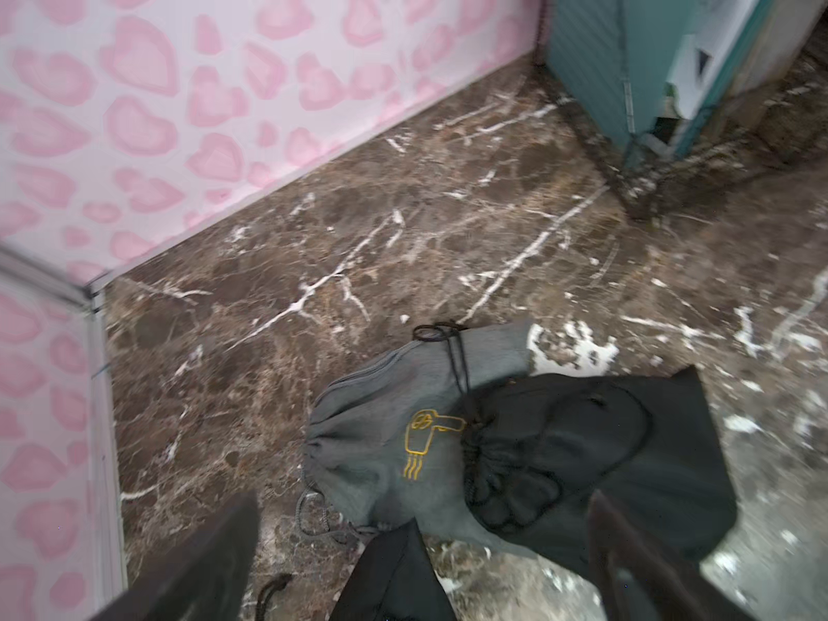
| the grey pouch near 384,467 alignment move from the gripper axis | 31 millimeters left, 167 millimeters down |
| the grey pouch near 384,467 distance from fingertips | 228 millimeters |
